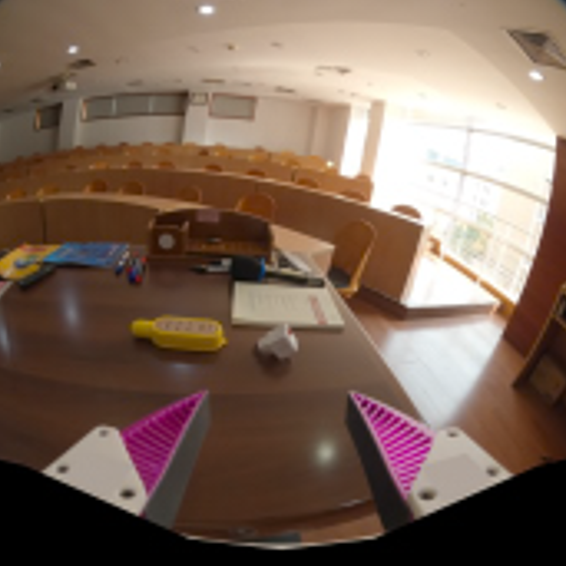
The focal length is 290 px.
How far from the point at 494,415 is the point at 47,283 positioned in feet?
8.579

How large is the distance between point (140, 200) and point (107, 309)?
210.7 centimetres

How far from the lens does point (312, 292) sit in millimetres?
784

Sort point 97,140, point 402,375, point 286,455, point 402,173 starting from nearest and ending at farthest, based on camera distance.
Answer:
1. point 286,455
2. point 402,375
3. point 402,173
4. point 97,140

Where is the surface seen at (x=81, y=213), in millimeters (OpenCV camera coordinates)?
(-1956, -683, 2242)

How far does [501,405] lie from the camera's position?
1.619m

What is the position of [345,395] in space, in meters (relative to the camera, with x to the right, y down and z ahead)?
(0.109, 0.195, 0.469)

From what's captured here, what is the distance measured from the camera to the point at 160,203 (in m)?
2.269

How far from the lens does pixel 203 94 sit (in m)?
5.863

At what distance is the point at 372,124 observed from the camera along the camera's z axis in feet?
16.996

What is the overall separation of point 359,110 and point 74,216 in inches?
245.48

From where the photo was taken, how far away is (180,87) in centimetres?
524.4

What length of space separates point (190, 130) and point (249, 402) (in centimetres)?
737.7

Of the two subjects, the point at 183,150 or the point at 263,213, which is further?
the point at 183,150

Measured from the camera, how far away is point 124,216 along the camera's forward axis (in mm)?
2184

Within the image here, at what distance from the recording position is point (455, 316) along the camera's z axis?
2.933 meters

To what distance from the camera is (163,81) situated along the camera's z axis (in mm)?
4333

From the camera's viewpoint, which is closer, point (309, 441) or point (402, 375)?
point (309, 441)

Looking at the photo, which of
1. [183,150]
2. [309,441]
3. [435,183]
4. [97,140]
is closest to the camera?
[309,441]

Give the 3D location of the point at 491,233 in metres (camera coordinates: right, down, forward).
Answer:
(3.121, -0.755, 3.453)

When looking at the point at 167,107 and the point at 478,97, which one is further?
the point at 167,107

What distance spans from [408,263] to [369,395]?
2354mm

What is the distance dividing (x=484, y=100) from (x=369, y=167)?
3390mm
